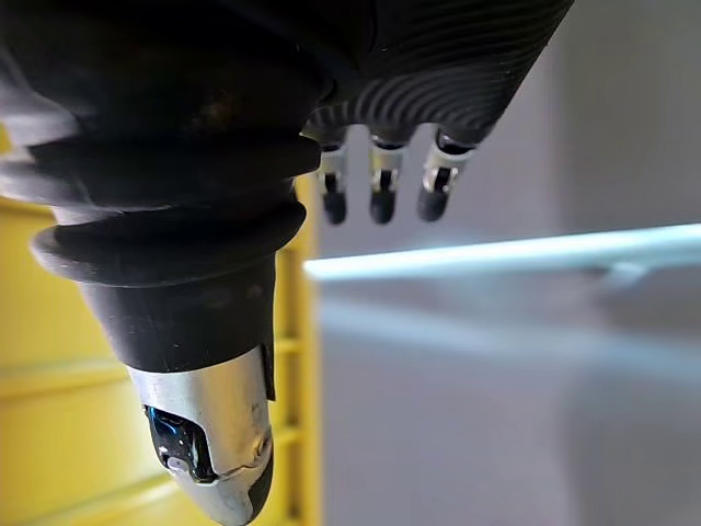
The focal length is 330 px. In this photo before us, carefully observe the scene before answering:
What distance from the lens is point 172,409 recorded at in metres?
0.076

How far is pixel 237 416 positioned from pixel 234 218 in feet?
0.173

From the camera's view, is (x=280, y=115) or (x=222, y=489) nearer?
(x=280, y=115)

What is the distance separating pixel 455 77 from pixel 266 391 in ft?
0.303

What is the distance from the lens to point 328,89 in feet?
0.219

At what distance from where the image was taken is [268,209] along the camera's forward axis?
0.215ft

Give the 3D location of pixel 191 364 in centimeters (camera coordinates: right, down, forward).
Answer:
(-3.3, 1.9, 7.2)

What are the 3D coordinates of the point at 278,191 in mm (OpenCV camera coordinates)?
(-13, -17, 67)

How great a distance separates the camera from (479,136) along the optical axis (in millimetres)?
105

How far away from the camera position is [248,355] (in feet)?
0.252

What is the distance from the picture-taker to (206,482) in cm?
8.9

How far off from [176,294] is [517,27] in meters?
0.087

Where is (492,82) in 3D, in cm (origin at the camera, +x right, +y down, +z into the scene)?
(3.7, -4.7, 8.0)

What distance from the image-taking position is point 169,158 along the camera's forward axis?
4.8 cm

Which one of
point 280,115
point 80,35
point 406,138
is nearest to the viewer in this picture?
point 80,35

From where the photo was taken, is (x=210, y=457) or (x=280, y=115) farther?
(x=210, y=457)

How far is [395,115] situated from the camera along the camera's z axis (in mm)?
93

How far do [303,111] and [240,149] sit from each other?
0.017 m

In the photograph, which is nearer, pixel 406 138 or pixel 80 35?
pixel 80 35

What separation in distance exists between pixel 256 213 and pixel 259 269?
0.012 meters

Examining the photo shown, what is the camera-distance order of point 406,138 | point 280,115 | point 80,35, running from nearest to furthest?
point 80,35 < point 280,115 < point 406,138

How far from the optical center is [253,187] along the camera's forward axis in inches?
2.28

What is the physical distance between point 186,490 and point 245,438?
0.076 ft
